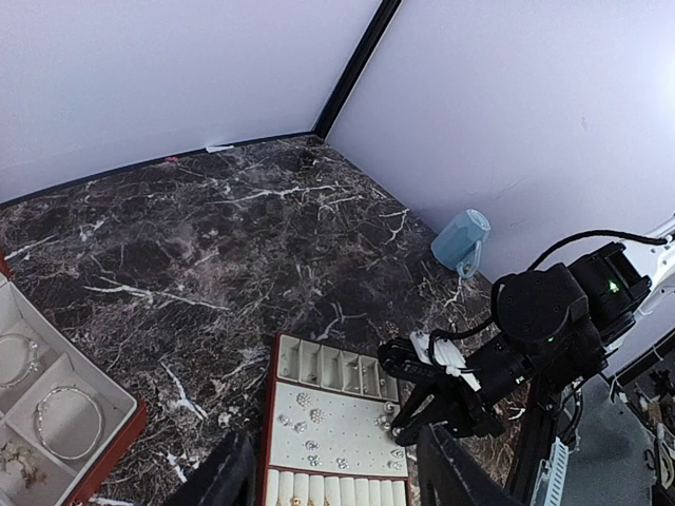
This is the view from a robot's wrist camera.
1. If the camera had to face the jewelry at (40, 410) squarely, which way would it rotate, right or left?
left
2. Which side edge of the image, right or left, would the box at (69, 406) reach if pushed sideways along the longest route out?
right
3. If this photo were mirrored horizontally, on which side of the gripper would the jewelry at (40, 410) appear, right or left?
right
